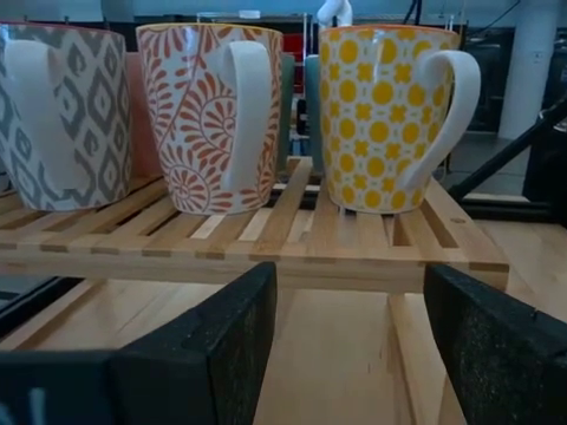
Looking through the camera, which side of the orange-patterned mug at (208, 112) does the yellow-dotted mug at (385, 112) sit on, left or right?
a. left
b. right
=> b. right
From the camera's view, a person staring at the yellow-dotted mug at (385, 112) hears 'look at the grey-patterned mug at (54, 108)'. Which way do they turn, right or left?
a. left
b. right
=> a. left
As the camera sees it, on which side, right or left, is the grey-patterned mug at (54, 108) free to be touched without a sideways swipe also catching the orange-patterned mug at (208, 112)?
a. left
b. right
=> a. left
